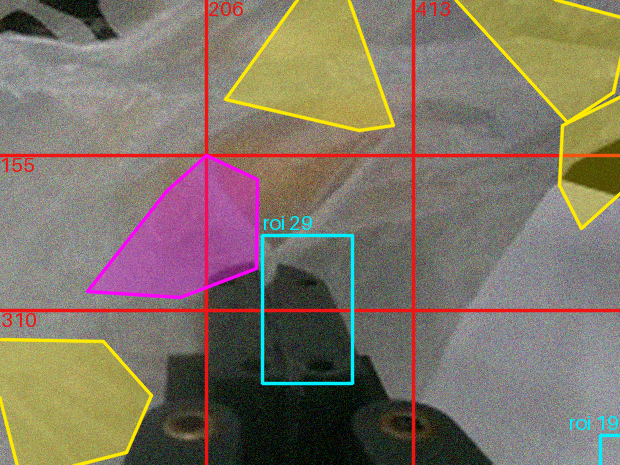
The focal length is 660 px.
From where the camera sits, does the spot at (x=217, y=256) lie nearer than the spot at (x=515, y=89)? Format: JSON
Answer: {"value": true}
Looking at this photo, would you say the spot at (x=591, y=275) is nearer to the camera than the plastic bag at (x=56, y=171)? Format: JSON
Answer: {"value": false}
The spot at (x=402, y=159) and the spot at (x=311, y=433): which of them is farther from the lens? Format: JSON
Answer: {"value": "spot at (x=402, y=159)"}
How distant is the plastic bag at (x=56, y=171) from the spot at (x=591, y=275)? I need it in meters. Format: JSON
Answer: {"value_m": 0.406}
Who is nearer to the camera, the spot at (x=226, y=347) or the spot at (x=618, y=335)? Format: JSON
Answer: {"value": "spot at (x=226, y=347)"}
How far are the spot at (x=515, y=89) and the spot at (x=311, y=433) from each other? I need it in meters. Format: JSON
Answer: {"value_m": 0.111}
